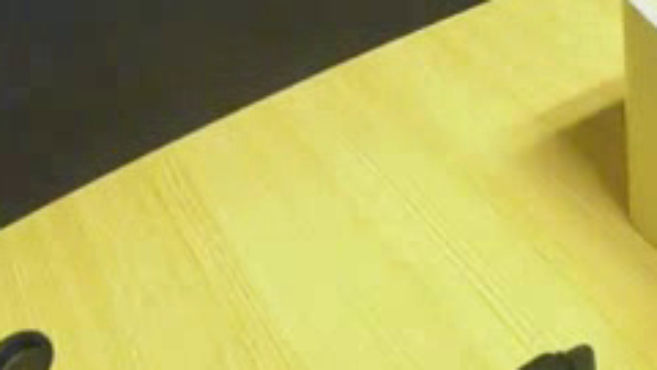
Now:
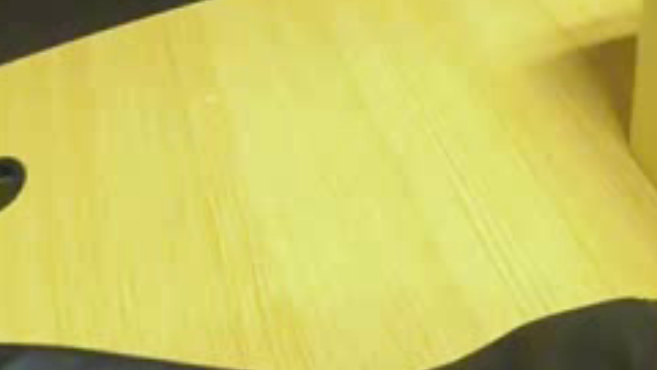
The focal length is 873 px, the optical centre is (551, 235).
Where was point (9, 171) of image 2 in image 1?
[33, 343]
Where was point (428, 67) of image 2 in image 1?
[421, 174]
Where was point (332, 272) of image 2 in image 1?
out of view
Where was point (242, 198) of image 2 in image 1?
[278, 335]
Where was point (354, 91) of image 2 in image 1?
[356, 210]
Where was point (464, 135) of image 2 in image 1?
[475, 238]
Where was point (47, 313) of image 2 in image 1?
out of view
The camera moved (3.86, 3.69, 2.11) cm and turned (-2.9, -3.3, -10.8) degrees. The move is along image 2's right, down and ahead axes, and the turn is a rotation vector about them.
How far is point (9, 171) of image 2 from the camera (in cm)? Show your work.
In image 1: (33, 343)
Lens distortion: too large to triangulate
Estimated depth ≈ 48.3 cm
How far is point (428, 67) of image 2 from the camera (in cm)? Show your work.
In image 1: (421, 174)
Lens distortion: too large to triangulate
Estimated depth ≈ 55.1 cm
